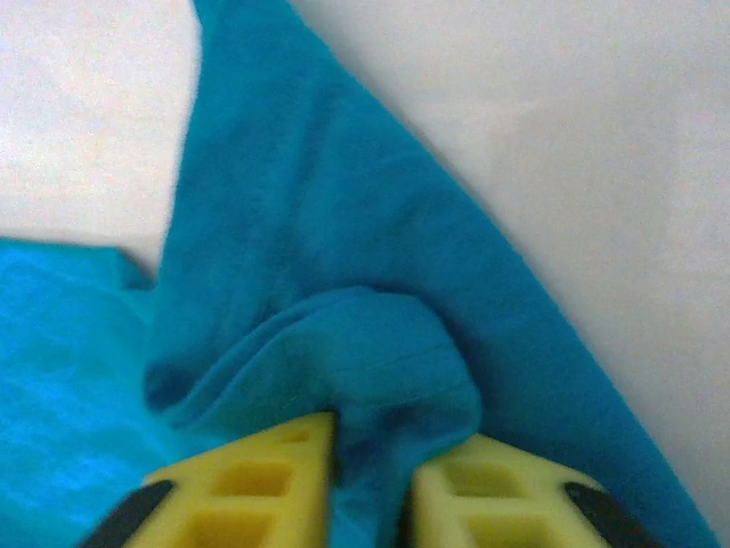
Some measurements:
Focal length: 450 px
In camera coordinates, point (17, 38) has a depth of 11.6cm.
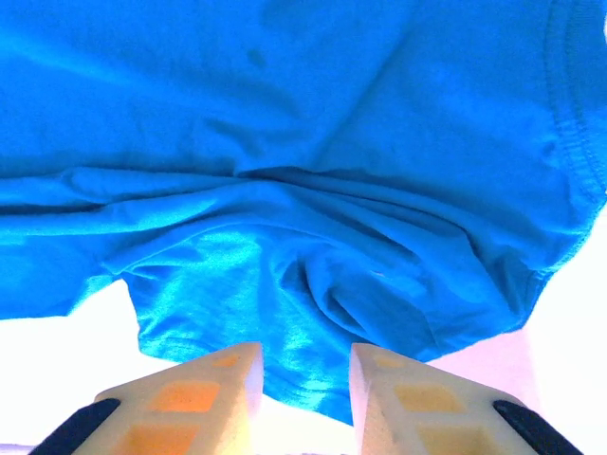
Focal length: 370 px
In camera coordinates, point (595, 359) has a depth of 20.2cm.
